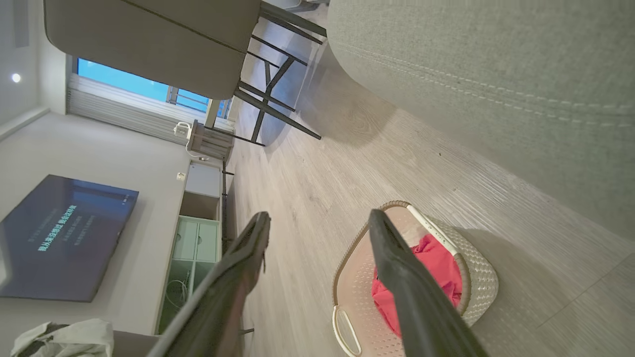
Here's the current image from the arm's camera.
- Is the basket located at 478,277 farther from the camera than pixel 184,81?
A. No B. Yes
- A. No
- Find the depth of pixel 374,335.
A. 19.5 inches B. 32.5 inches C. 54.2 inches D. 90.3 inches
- A. 19.5 inches
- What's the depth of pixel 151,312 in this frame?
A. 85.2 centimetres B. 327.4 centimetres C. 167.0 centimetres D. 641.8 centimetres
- C. 167.0 centimetres
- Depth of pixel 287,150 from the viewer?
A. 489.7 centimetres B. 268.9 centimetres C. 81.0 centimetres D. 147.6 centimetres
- D. 147.6 centimetres
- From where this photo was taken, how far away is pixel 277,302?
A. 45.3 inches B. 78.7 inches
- A. 45.3 inches
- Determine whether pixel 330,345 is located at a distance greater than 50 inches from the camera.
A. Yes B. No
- B. No
